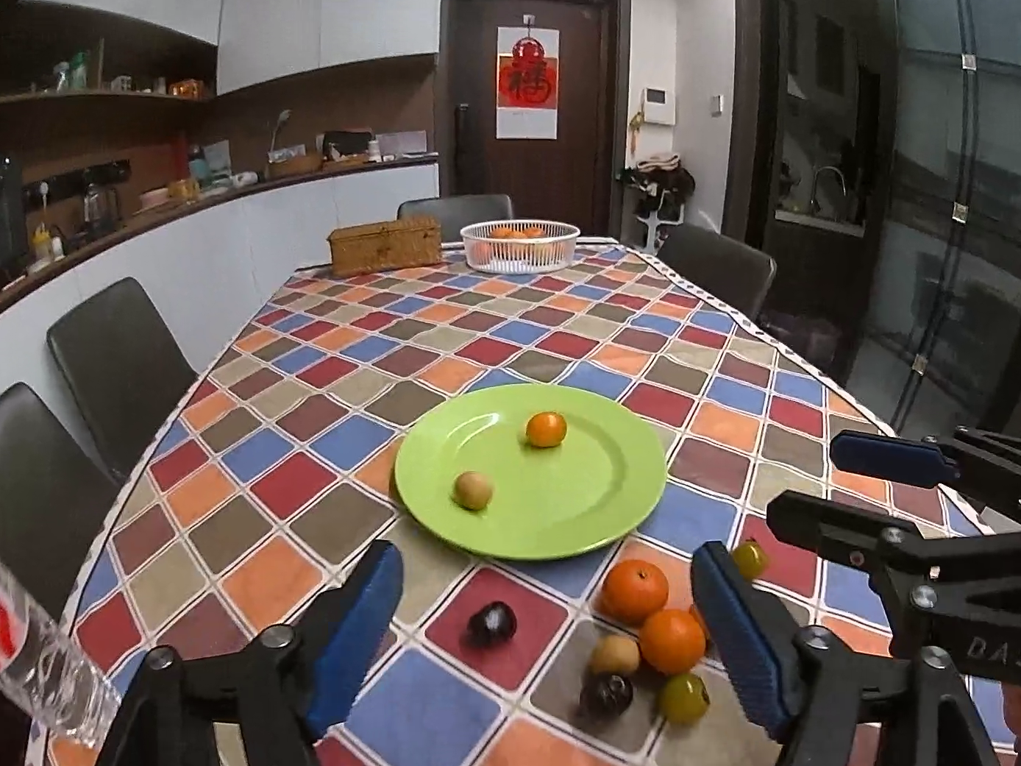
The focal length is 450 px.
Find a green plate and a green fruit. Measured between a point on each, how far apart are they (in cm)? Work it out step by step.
Green plate: pixel (566, 499), depth: about 34.3 cm
Green fruit: pixel (684, 699), depth: about 19.2 cm
Difference across the image: about 9.9 cm
Depth difference = 34.3 - 19.2 = 15.1 cm
Straight-line distance = sqrt(difference across the image^2 + depth difference^2) = sqrt(9.9^2 + 15.1^2) = 18.1 cm
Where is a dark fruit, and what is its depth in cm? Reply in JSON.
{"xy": [492, 626], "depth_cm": 23.5}
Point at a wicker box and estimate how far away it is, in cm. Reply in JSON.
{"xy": [398, 244], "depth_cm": 88.9}
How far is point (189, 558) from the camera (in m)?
0.27
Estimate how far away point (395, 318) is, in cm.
66.9
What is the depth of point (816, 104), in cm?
172.9
